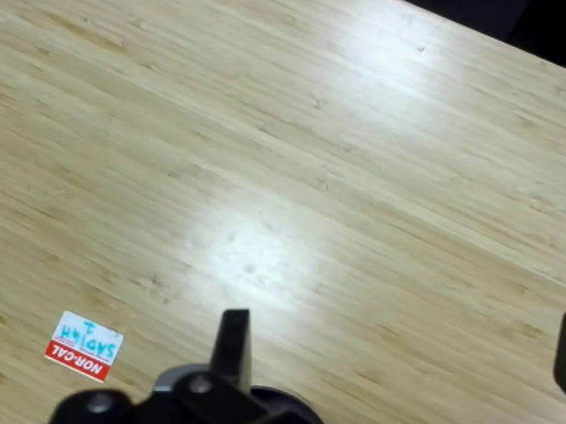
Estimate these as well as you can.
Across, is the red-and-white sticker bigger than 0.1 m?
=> no
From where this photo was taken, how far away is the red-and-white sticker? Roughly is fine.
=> about 0.42 m
